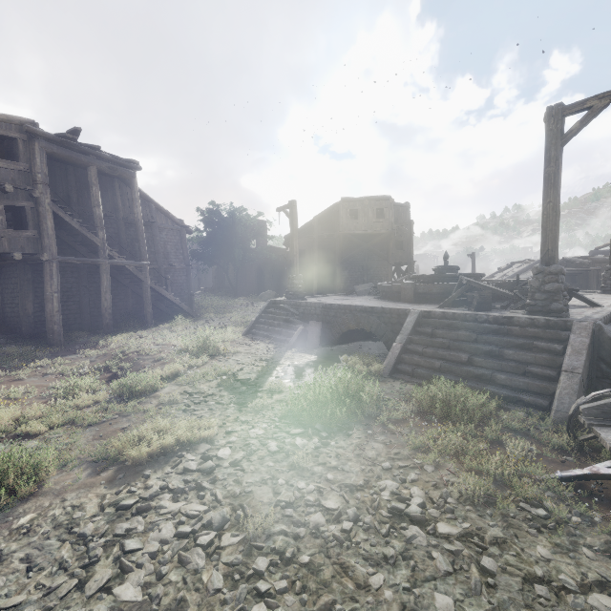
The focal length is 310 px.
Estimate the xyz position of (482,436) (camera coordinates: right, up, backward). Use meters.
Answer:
(2.67, -1.98, -4.60)

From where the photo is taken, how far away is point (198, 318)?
21.0 meters

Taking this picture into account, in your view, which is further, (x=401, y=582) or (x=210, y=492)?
(x=210, y=492)

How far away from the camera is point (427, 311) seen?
8680mm

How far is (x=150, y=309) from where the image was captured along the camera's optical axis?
59.4 feet

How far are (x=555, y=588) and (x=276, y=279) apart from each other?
138 ft

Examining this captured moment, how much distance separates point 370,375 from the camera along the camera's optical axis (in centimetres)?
779

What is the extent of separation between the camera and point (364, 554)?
2920mm

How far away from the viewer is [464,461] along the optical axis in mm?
4184

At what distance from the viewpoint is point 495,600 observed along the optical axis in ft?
8.13

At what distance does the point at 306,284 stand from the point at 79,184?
22.3m

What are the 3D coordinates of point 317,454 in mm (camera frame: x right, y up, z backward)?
(176, -2203, -4504)

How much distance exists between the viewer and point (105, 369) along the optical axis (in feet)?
36.2

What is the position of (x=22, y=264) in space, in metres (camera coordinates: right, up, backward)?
(-13.49, 1.93, -14.56)

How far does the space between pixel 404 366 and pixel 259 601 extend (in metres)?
6.33

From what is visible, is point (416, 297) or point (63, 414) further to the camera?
point (416, 297)

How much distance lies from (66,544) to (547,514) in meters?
5.05

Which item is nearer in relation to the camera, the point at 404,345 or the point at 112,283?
the point at 404,345

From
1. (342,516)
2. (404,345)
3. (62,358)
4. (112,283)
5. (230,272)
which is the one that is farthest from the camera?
(230,272)

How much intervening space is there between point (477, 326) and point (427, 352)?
4.41 feet

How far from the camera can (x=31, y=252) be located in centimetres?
1330

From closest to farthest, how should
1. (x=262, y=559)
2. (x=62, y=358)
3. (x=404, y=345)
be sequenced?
1. (x=262, y=559)
2. (x=404, y=345)
3. (x=62, y=358)

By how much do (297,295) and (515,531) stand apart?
12.2 m
